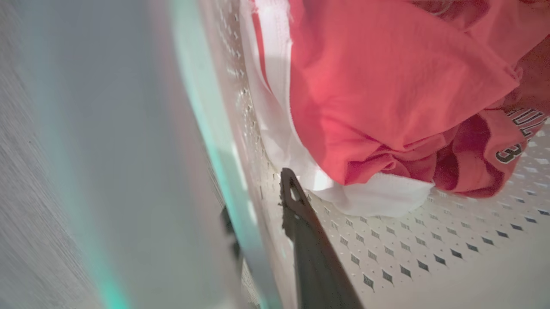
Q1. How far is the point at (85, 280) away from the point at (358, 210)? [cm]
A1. 40.5 cm

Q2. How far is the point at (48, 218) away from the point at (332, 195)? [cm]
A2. 37.6 cm

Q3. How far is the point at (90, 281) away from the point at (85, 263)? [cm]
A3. 3.4 cm

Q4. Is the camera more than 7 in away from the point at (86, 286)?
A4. Yes

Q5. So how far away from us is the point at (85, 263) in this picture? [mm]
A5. 294 mm

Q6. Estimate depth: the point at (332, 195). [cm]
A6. 21.0 cm

